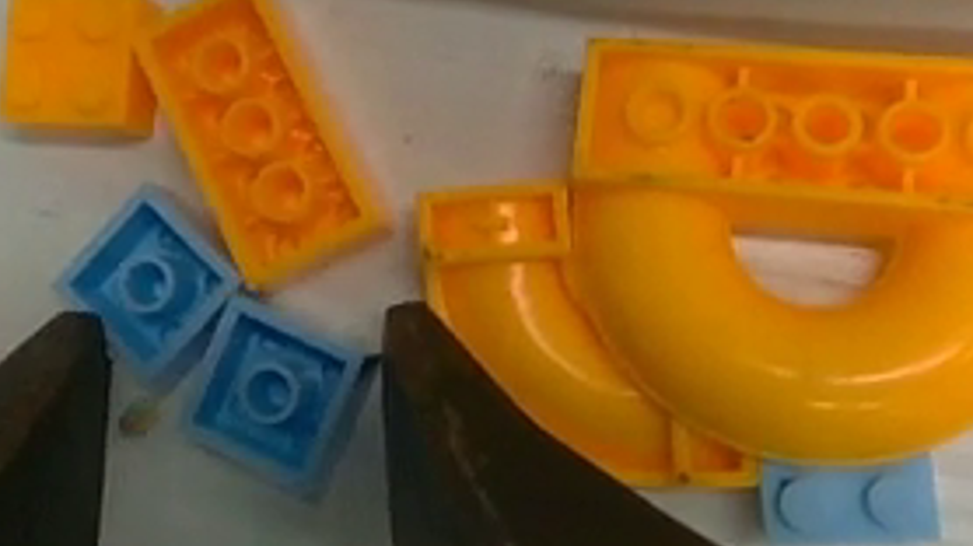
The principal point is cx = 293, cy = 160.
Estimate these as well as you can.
**Question:** Give the 3D coordinates of the small square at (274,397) relative to the camera origin, in inches, with the axis convention x right, y forward, z up.
**Answer:** (-0.1, 6.0, -1.0)

